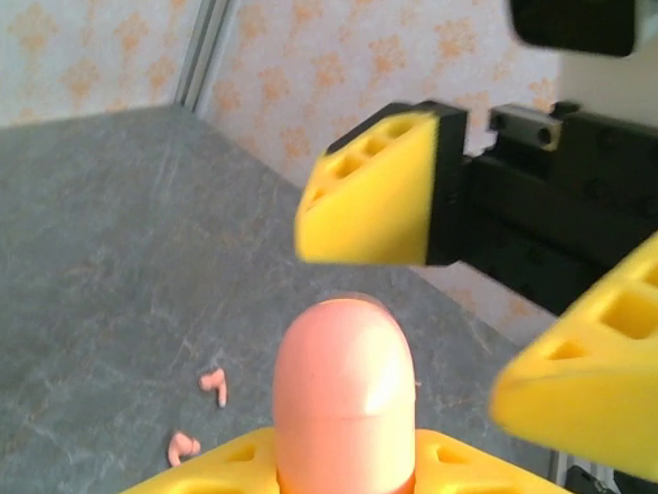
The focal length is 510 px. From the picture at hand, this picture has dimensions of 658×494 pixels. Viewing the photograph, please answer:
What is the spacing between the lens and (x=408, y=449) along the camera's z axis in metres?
0.07

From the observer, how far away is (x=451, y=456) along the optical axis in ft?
0.25

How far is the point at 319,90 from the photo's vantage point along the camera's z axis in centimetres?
77.1

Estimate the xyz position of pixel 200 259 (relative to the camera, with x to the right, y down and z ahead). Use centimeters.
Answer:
(-13.8, 1.4, 55.5)

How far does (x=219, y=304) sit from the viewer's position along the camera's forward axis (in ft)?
1.68

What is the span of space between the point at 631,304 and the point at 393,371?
0.06m

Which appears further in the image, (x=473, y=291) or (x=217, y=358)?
(x=473, y=291)

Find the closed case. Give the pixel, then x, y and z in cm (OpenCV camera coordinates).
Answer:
(343, 412), at (0.2, 2.2, 6.6)

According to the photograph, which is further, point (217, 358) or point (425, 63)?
point (425, 63)

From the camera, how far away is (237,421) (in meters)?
0.42

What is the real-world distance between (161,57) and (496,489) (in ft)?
2.69

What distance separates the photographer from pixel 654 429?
91 mm

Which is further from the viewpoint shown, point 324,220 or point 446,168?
point 446,168

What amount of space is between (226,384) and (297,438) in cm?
39.4

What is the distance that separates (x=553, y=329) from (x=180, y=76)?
83.7cm

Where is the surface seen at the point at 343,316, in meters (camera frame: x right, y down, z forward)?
(0.002, 0.010, 0.074)

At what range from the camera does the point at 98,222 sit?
0.53 m

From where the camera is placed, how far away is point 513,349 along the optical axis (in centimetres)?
68.9
